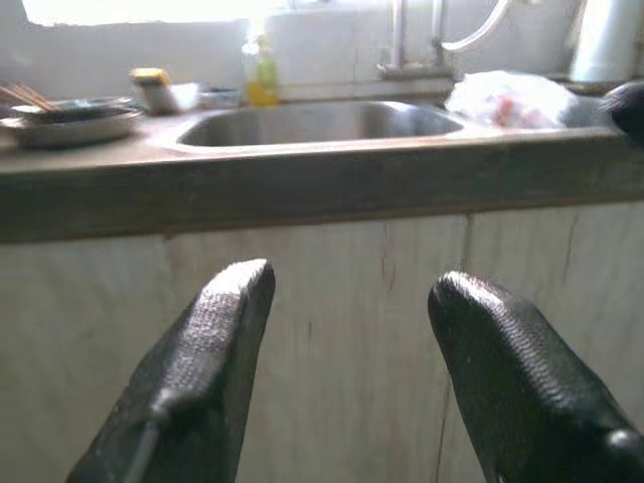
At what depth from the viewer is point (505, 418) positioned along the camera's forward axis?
6.8 centimetres

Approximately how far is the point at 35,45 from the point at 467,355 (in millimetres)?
1130

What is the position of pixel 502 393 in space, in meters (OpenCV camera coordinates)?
(0.031, 0.026, 0.069)

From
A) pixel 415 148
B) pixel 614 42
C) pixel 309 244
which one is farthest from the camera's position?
pixel 614 42

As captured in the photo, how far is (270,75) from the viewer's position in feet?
2.890

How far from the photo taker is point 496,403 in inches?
2.80

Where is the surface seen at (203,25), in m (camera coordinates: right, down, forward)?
(-0.259, -0.474, 0.890)

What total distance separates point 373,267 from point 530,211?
21.1cm

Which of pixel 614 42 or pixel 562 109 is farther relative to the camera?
pixel 614 42

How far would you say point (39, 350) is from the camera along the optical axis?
58.0 centimetres

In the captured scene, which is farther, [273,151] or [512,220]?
[512,220]

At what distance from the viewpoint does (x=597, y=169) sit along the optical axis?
1.587 feet

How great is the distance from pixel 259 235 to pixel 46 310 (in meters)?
0.309

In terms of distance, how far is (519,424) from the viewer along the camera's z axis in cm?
6.5

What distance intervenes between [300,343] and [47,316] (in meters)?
0.345

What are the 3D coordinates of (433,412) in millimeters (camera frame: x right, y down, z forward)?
(183, 281, 676)

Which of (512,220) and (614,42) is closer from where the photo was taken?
(512,220)

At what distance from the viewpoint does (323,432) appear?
68.7cm

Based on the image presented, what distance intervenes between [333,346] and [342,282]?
0.367ft

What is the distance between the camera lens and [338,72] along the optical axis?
0.949 meters

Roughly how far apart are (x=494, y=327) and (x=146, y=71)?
90.9cm

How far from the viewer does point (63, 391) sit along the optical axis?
619 mm

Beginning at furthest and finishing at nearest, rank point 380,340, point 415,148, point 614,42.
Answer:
point 614,42
point 380,340
point 415,148
